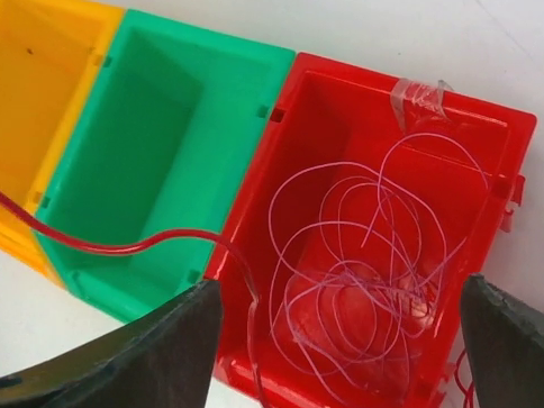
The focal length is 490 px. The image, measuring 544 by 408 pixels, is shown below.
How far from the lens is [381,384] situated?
0.260 metres

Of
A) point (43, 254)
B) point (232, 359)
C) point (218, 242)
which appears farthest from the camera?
point (43, 254)

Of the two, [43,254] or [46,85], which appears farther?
[46,85]

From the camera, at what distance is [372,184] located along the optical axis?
0.288 m

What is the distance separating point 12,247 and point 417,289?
27.7cm

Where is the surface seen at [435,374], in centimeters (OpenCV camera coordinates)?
(6.6, 6.9, 18.5)

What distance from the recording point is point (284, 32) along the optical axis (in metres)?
0.351

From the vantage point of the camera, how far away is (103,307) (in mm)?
320

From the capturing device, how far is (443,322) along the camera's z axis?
0.187 metres

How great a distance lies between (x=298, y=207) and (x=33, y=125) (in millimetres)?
243

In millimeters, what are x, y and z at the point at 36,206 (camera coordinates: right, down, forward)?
(-134, 2, 302)

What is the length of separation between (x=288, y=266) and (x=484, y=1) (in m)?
0.202

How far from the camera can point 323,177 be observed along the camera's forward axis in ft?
0.941

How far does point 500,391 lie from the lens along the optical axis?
0.103 m

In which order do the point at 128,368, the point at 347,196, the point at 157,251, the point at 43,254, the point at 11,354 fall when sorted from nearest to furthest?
1. the point at 128,368
2. the point at 347,196
3. the point at 43,254
4. the point at 157,251
5. the point at 11,354

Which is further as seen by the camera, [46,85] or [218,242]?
[46,85]

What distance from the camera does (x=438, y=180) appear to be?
27.0 centimetres

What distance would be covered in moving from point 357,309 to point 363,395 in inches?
1.90

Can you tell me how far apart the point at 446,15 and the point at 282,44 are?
0.373 feet

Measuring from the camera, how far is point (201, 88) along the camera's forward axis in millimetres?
353

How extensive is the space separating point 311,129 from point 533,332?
0.601ft

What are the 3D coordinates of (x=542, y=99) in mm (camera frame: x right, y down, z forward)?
(154, -60, 261)

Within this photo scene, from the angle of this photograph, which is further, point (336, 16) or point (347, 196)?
point (336, 16)
